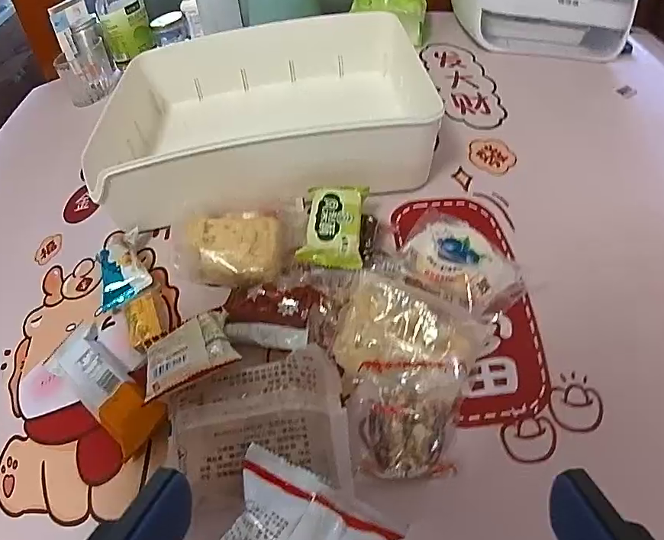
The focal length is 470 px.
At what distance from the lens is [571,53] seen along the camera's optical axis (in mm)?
566

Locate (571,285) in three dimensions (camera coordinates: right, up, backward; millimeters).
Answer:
(189, -7, -337)

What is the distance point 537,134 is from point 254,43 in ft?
1.092

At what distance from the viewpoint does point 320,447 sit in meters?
0.242

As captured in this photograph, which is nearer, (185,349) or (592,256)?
(185,349)

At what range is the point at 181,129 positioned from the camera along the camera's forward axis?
512 millimetres

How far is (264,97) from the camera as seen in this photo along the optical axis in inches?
20.85

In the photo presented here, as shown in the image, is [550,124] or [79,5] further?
[79,5]

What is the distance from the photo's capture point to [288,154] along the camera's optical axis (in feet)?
1.170

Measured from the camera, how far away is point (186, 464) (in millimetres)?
243

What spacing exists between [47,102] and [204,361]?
66.1cm

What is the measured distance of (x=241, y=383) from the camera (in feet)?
0.870

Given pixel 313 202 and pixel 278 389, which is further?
pixel 313 202

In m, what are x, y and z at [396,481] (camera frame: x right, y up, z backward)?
(0.038, -0.128, -0.261)

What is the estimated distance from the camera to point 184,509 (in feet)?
0.327

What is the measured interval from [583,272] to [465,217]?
0.363 ft

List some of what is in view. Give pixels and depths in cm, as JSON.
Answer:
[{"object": "green pack", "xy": [391, 2], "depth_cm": 55.4}]

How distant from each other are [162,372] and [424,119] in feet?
0.848
